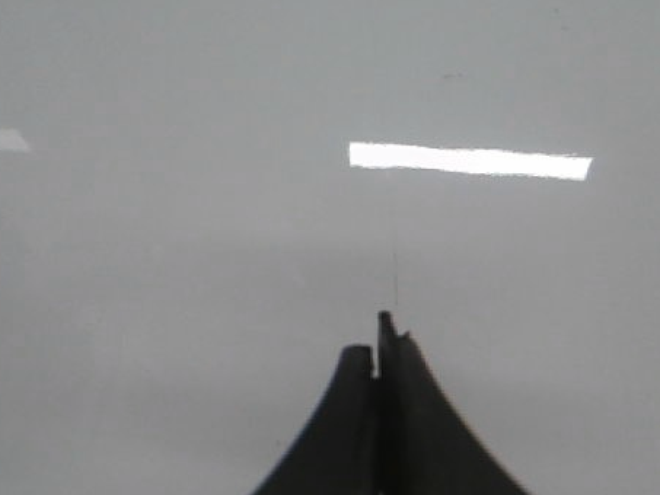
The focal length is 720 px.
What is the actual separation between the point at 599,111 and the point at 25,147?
0.26 meters

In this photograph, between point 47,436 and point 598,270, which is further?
point 47,436

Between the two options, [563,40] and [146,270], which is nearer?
[563,40]

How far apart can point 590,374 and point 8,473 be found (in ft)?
0.86

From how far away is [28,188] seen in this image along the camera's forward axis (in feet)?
1.10

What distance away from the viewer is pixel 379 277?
317 mm

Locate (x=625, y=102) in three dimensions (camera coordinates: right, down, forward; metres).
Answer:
(0.128, -0.063, 0.302)

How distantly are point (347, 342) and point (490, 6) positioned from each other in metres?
0.16

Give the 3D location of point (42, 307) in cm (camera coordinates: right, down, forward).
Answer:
(-12.9, 2.7, 33.6)

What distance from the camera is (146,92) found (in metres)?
0.33

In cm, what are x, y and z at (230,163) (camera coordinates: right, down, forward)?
(-4.4, -3.8, 32.4)

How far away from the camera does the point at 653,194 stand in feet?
0.99

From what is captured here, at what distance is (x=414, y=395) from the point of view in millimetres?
95

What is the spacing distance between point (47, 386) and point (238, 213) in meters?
0.12

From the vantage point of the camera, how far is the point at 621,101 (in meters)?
0.30

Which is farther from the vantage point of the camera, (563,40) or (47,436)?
(47,436)

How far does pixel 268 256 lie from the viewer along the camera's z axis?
32.3 centimetres

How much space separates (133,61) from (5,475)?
196 mm

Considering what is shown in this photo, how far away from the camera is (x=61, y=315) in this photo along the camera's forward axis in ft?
1.10

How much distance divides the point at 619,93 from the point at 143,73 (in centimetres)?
21.2

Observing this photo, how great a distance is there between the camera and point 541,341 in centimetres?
30.9
